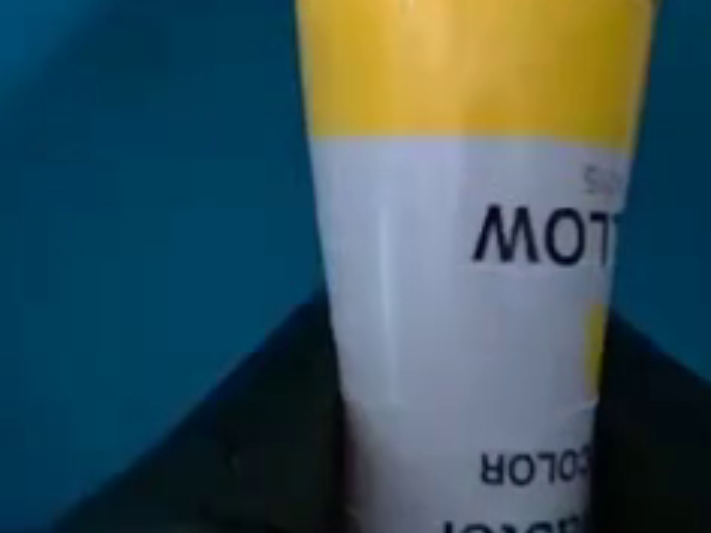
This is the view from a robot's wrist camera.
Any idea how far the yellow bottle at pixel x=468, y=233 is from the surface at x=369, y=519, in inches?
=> 0.9
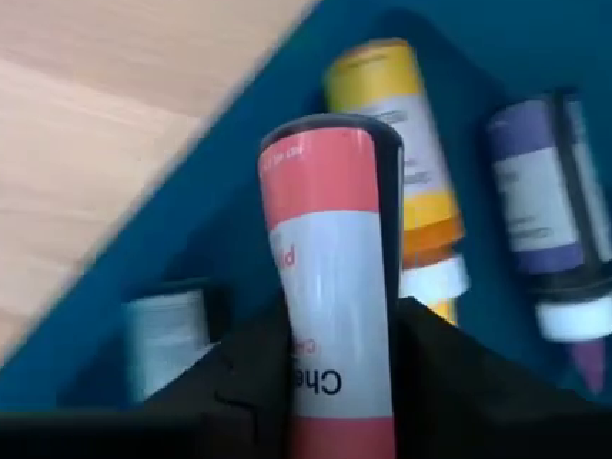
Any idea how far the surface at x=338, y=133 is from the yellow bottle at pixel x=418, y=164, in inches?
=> 3.4
